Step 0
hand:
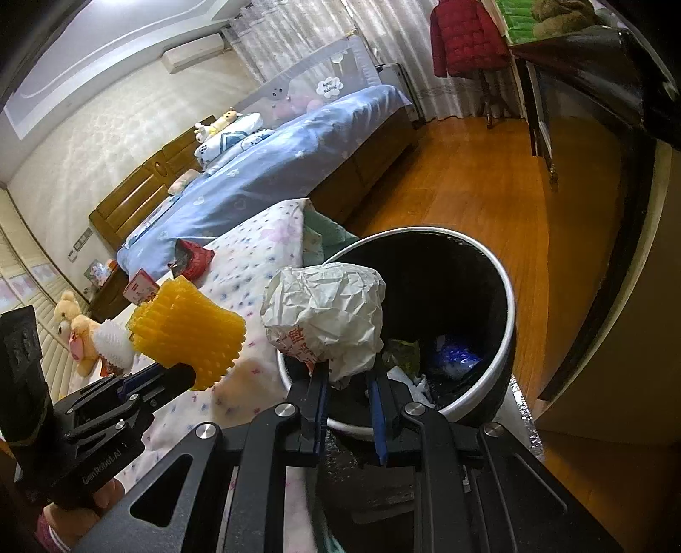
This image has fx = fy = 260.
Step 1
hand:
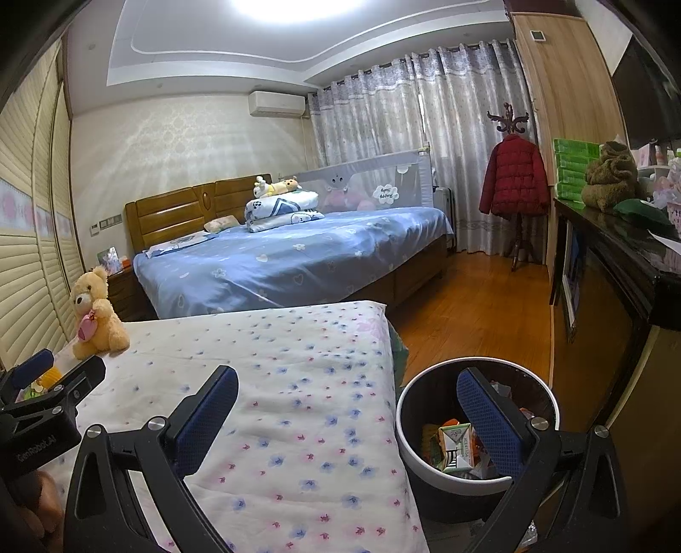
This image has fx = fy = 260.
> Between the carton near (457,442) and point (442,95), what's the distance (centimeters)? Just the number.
276
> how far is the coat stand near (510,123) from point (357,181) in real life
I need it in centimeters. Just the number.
148
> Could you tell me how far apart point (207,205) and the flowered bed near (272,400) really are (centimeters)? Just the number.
261
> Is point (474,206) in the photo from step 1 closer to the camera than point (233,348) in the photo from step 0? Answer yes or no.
no
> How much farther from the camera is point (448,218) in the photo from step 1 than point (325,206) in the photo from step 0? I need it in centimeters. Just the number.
119
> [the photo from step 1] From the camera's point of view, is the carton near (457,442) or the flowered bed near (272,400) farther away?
flowered bed
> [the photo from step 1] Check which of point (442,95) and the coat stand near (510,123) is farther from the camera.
point (442,95)
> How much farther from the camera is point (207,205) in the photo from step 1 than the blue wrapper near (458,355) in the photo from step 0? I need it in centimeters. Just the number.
202
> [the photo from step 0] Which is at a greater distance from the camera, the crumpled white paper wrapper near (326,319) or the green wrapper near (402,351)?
green wrapper
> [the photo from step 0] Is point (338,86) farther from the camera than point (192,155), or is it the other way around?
point (192,155)
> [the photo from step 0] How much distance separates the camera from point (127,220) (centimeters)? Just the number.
174
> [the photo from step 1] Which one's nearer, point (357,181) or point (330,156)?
point (357,181)
